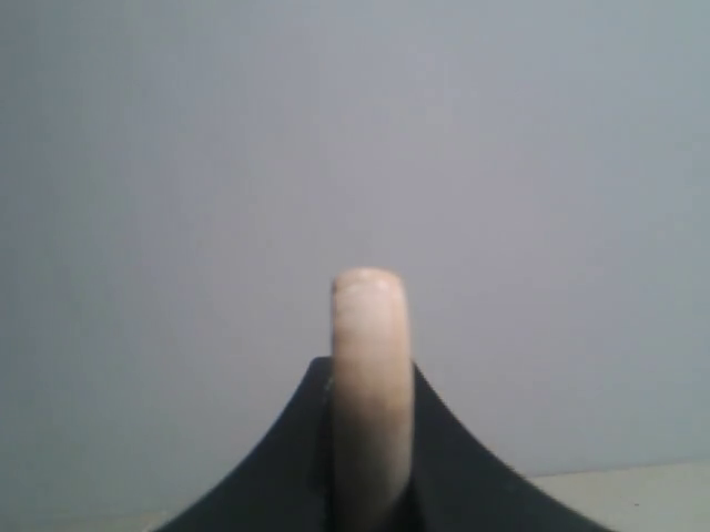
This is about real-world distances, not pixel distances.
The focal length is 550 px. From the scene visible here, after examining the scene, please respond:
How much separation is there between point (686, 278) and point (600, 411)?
16.7 cm

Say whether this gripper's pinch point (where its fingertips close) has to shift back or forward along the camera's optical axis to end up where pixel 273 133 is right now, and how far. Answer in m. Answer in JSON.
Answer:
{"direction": "forward", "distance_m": 0.425}

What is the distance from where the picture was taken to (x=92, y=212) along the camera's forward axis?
0.57 meters

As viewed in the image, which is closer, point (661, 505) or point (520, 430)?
point (661, 505)

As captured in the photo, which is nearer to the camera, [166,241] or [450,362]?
[166,241]

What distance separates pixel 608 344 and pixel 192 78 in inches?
19.44

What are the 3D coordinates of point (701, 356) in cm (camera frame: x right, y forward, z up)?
(33.4, 52.9, -10.6)

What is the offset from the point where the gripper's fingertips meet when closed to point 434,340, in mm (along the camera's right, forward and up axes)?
(92, 511, -76)

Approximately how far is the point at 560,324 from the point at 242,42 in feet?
1.41

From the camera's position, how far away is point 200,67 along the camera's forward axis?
531 mm

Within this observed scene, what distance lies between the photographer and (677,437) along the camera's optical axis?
0.56m

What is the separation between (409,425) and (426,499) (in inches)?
0.72

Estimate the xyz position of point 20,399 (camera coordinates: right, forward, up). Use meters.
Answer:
(-0.376, 0.624, -0.174)

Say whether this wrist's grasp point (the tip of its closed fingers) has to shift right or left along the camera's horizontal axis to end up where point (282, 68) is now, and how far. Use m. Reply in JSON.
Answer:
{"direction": "left", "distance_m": 0.070}

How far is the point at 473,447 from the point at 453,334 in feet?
1.81

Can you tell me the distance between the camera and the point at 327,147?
549 millimetres

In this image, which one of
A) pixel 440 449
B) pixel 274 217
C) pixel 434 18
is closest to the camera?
pixel 440 449

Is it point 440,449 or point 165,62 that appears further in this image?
point 165,62

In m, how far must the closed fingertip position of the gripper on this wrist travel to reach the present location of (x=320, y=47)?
0.46

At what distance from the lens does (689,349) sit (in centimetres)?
53.3

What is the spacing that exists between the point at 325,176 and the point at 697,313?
0.38 m

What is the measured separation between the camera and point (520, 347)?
601 millimetres

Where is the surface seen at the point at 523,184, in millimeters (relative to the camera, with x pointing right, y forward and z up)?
(171, 554, 62)

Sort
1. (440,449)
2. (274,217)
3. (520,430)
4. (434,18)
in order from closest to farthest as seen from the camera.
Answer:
(440,449) < (434,18) < (274,217) < (520,430)

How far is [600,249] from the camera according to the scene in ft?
1.78

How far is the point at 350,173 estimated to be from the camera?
557mm

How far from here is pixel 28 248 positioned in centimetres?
58.3
